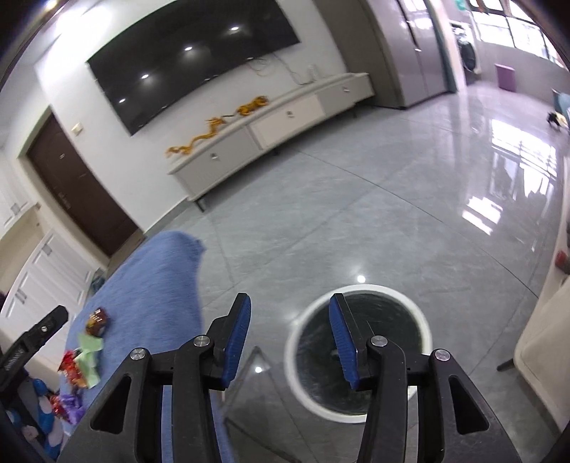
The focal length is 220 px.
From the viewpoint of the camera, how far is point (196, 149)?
4.407 feet

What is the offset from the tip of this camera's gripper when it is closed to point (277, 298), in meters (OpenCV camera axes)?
(-0.044, 0.163, 0.647)

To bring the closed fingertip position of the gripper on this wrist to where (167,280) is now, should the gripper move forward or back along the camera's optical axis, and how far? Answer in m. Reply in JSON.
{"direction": "forward", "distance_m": 0.166}

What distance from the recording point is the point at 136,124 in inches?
45.46

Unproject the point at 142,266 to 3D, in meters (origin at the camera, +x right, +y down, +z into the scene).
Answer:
(-0.287, 0.046, 0.358)

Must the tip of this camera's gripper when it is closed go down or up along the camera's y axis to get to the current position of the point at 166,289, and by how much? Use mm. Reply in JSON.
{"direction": "down", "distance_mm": 31}

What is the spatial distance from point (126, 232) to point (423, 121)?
10.504 ft

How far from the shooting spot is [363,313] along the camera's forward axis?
0.432 metres

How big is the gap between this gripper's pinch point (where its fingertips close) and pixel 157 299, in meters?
0.241

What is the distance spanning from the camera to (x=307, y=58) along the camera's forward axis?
4.694 ft

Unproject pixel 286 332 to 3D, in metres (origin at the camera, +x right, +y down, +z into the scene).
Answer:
(-0.010, 0.287, 0.669)

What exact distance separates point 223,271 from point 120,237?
82.69 inches

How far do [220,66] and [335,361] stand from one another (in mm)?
1876

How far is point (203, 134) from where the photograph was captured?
148.5 centimetres

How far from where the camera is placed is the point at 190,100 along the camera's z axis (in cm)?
129.7

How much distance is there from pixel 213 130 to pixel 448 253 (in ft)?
5.374

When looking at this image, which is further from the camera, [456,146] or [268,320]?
[456,146]

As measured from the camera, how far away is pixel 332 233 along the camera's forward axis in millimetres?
878

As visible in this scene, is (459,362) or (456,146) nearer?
(459,362)

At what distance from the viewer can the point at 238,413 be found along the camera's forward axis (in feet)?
1.704

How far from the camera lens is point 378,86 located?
1458 millimetres

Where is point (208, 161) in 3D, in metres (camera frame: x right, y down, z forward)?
(-0.563, -0.565, 1.388)

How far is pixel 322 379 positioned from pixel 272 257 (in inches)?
24.08

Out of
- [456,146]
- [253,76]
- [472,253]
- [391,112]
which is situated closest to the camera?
[472,253]

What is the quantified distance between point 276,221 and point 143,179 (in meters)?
1.273

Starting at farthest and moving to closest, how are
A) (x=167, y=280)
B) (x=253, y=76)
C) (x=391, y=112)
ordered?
1. (x=391, y=112)
2. (x=253, y=76)
3. (x=167, y=280)

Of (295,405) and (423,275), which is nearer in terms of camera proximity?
(295,405)
